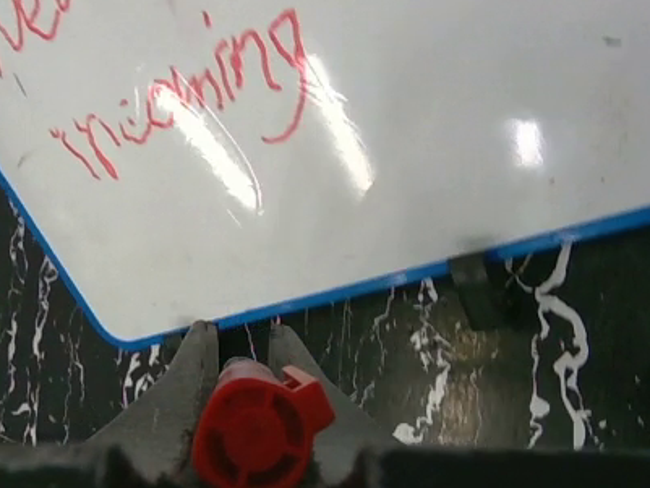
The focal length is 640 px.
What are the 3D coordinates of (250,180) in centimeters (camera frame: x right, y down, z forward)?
(-3.1, -2.6, 25.8)

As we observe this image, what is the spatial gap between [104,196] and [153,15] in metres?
0.093

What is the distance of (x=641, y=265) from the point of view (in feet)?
0.763

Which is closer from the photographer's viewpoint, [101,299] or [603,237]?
[603,237]

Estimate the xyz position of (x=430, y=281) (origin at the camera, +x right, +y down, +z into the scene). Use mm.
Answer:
(44, 16, 275)

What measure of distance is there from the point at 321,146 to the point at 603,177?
95 millimetres

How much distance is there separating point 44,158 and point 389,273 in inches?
6.82

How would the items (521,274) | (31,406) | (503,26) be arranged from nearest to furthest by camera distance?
(503,26) → (521,274) → (31,406)

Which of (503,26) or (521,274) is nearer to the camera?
(503,26)

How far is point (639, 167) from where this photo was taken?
0.205 metres

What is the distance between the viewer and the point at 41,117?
11.12 inches

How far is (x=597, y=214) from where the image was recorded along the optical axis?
21.6 centimetres

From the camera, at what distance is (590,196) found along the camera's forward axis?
0.214m

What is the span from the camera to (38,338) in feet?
1.409

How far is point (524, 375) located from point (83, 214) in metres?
0.212

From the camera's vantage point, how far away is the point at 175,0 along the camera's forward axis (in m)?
0.232

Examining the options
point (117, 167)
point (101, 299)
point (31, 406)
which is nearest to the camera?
point (117, 167)

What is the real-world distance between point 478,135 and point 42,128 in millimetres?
195

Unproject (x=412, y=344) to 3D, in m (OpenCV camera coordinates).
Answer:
(0.037, 0.043, 0.275)

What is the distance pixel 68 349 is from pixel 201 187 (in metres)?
0.205

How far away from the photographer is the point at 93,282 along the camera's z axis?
327 mm

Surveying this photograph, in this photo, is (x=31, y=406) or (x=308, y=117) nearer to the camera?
(x=308, y=117)

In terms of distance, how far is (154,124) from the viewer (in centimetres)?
26.2
